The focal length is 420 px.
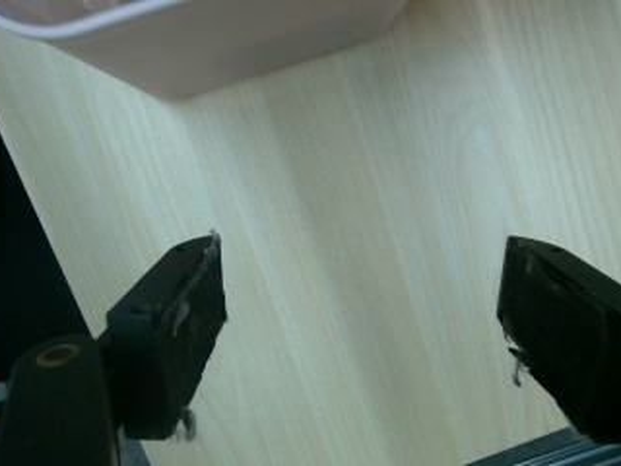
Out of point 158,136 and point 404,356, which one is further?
point 404,356

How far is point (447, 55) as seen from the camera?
0.793 feet

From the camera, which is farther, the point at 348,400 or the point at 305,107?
the point at 348,400

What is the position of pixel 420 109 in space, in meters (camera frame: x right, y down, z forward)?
(0.065, -0.073, 0.246)

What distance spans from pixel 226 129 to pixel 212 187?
0.113 ft

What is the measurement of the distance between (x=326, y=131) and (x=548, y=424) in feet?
0.816

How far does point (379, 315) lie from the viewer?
0.870ft

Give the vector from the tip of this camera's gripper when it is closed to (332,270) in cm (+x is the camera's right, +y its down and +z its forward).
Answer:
(0.2, 1.5, 14.7)

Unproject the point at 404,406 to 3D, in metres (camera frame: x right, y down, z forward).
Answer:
(0.063, 0.115, 0.276)

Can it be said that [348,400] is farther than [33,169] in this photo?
Yes

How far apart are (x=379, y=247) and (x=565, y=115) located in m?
0.139

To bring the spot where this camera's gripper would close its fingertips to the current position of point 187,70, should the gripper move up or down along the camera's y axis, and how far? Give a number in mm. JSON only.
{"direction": "up", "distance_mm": 82}

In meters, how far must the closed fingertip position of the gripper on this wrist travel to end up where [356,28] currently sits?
0.142

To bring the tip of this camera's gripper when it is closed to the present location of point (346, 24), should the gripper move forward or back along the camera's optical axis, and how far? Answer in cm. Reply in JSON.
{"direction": "forward", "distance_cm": 8.0}

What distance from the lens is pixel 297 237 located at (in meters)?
0.255

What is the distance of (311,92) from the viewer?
0.242 metres

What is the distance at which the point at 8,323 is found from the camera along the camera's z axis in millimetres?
318

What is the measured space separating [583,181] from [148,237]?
26.9 cm

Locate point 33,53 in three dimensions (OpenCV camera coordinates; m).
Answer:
(-0.150, -0.098, 0.232)

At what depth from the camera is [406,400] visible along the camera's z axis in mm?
276

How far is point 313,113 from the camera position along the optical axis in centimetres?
24.4

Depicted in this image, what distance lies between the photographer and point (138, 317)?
0.066 metres

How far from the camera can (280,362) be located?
26.7 centimetres

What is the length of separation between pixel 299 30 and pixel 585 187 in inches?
7.94

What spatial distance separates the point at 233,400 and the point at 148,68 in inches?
7.89
